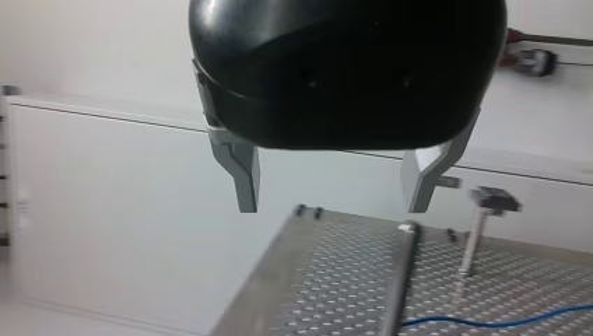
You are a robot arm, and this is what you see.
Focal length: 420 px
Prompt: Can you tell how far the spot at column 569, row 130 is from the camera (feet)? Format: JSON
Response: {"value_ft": 4.2}

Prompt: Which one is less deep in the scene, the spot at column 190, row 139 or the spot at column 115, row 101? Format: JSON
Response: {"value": "spot at column 190, row 139"}

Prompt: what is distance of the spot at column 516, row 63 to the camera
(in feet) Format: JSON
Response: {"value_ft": 4.1}

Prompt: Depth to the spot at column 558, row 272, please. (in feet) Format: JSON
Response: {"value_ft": 1.9}

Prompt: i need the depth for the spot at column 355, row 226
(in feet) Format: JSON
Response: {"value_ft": 2.2}

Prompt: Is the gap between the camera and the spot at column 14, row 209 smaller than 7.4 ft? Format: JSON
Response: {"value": true}

